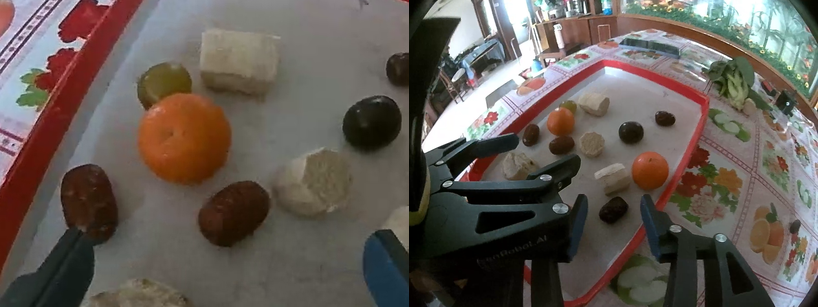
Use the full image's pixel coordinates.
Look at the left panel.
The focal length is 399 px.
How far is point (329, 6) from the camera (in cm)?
24.0
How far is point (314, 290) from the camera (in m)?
0.142
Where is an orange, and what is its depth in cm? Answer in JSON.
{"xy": [184, 137], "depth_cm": 14.5}
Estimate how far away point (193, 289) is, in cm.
13.9
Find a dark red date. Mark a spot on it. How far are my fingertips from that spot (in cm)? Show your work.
Where the fingertips would meet: pixel (226, 230), depth ≈ 13.1 cm
Dark red date: pixel (233, 212), depth ≈ 14.1 cm
Ahead = object depth - fingertip depth = 14.1 - 13.1 = 1.0 cm
Right of the fingertips ≈ 0.2 cm
Down from the fingertips ≈ -0.4 cm
Distance = sqrt(ahead^2 + right^2 + down^2) = sqrt(1.0^2 + 0.2^2 + (-0.4)^2) = 1.1 cm
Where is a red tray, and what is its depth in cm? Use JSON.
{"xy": [77, 94], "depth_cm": 16.8}
